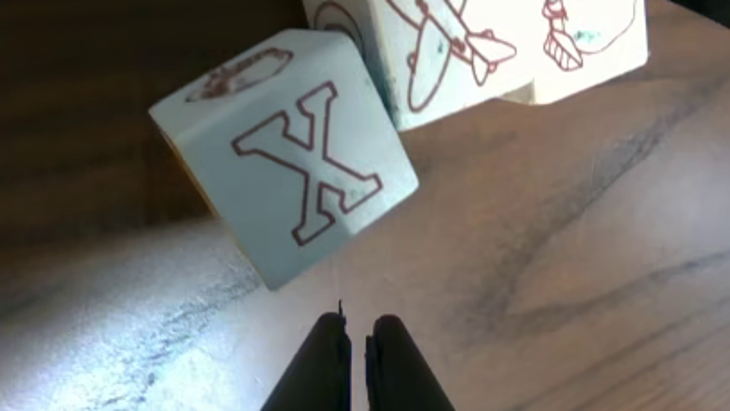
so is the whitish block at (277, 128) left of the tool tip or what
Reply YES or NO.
YES.

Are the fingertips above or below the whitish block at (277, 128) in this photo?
Below.

